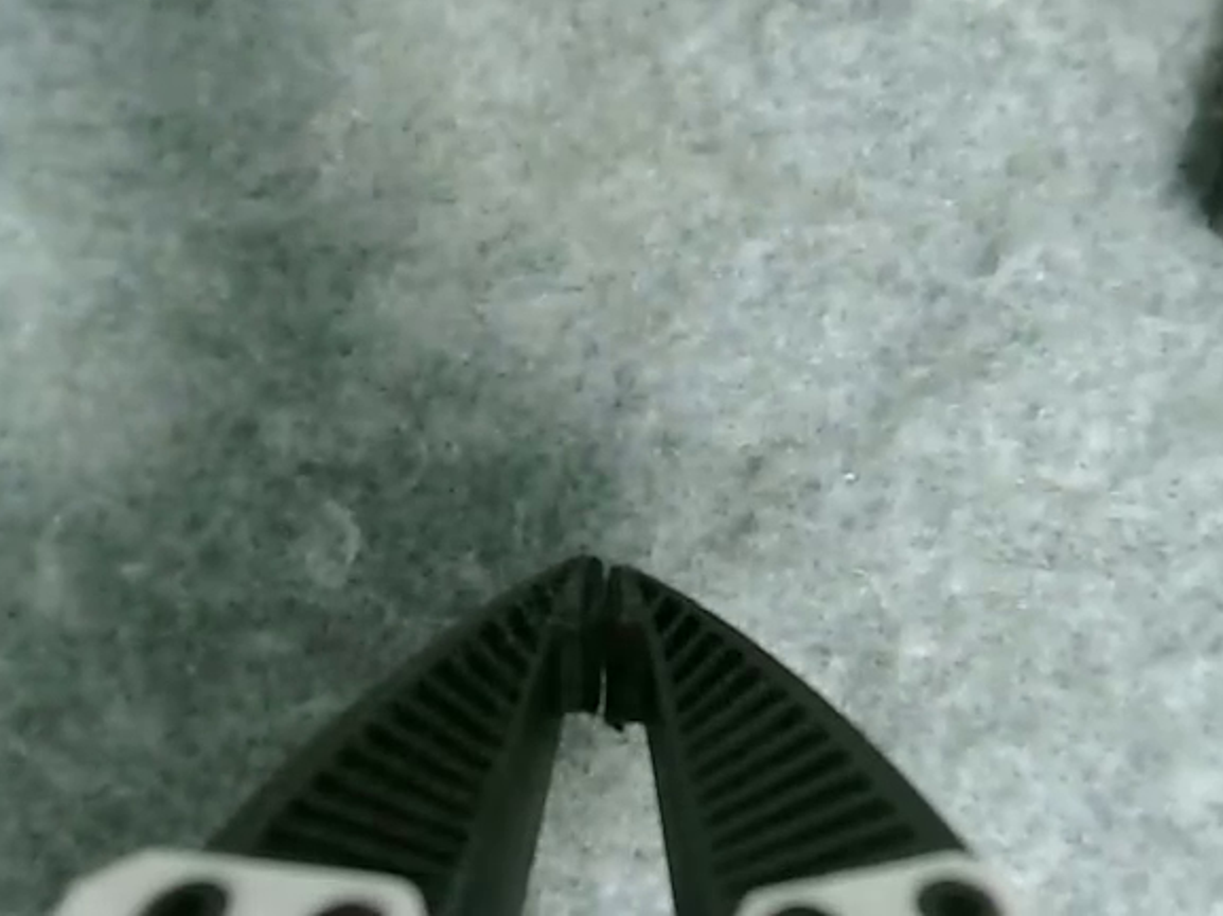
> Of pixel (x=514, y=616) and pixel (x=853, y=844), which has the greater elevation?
It's pixel (x=853, y=844).
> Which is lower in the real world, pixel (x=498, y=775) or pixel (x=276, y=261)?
It's pixel (x=276, y=261).
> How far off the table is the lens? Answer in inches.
It's 5 in up.
